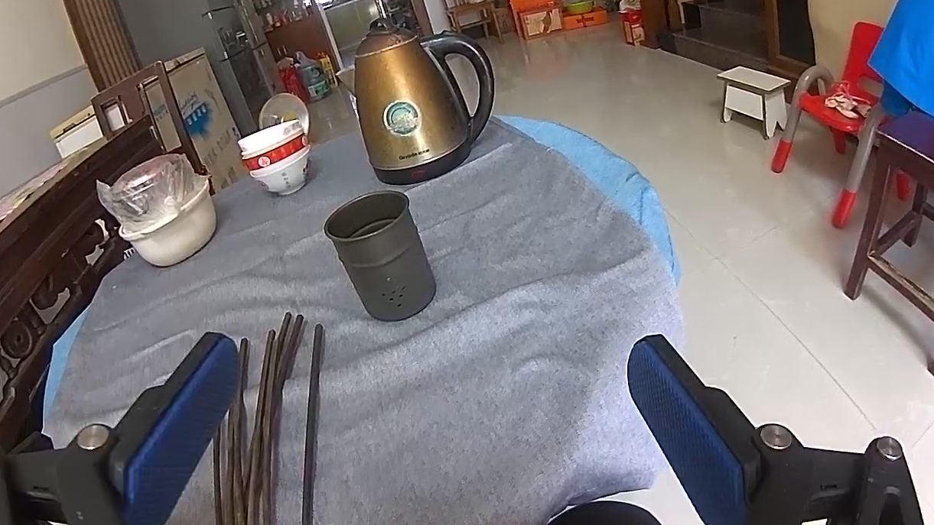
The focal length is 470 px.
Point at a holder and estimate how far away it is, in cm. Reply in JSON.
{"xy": [380, 256], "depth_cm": 39.4}
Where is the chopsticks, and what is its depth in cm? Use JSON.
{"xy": [268, 446], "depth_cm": 31.9}
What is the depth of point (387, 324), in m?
0.428
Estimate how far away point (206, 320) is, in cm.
51.3
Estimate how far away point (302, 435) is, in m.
0.333
